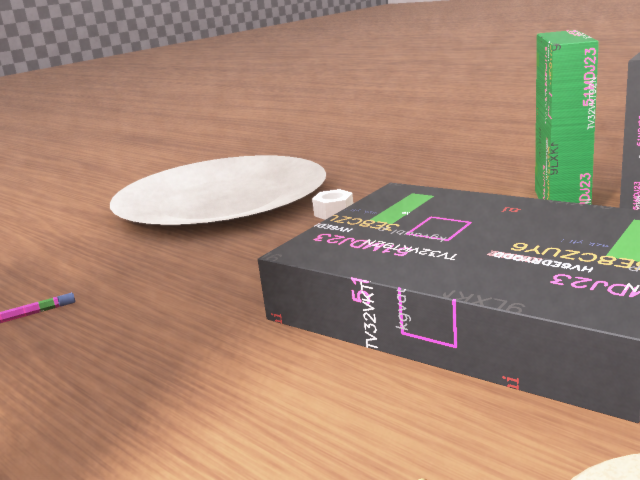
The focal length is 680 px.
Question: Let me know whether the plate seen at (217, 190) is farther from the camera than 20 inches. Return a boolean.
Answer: true

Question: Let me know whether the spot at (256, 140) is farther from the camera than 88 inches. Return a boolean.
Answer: false

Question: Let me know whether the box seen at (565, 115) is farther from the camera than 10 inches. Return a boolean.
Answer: true

